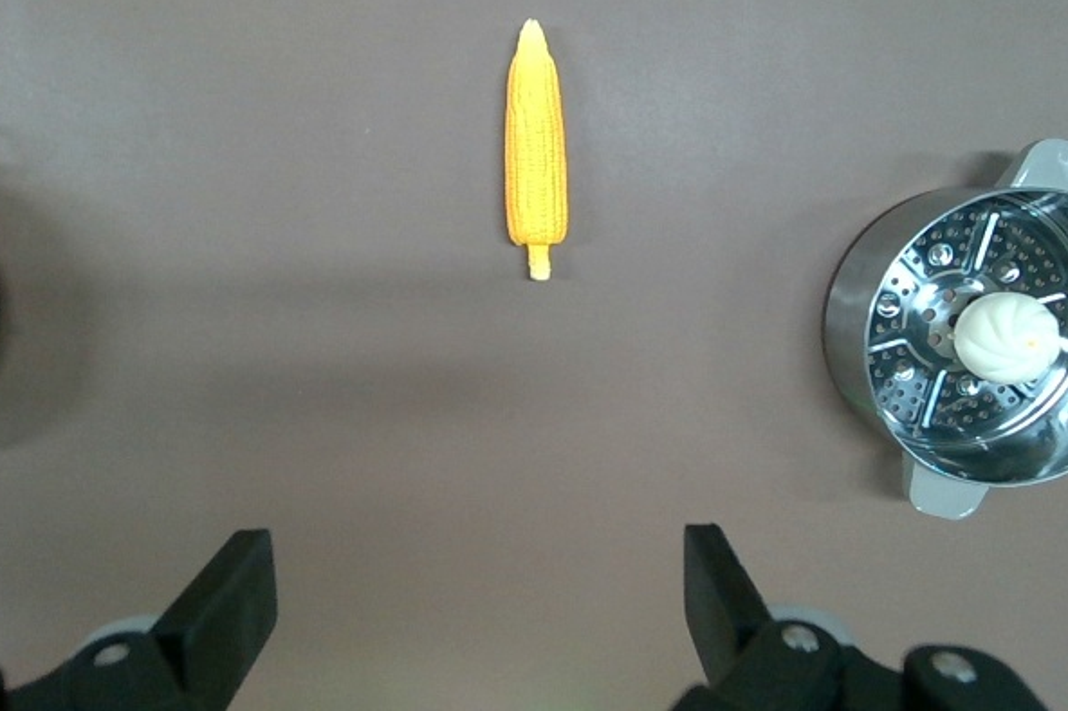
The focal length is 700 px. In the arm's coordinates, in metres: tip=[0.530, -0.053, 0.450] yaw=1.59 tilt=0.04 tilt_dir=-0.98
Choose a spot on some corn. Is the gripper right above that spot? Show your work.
Corn: pixel (533, 156)
Spot straight below the gripper: (526, 279)
Offset right in the image ≈ 0.009 m
Offset up in the image ≈ 0.104 m
Image right, in the arm's axes = (cos(yaw), sin(yaw)) = (cos(1.59), sin(1.59)) = (-0.019, 1.000)
Image up, in the arm's axes = (-sin(yaw), cos(yaw)) = (-1.000, -0.019)
Move = offset right * image right + offset up * image up = 0.009 * (-0.019, 1.000) + 0.104 * (-1.000, -0.019) = (-0.104, 0.007) m
Target = tip + move = (0.530, -0.053) + (-0.104, 0.007) = (0.426, -0.046) m
Distance to move = sqrt((-0.104)^2 + 0.007^2) = 0.104 m
Lined up (within 0.02 m)? 0.104 >= 0.02, so no
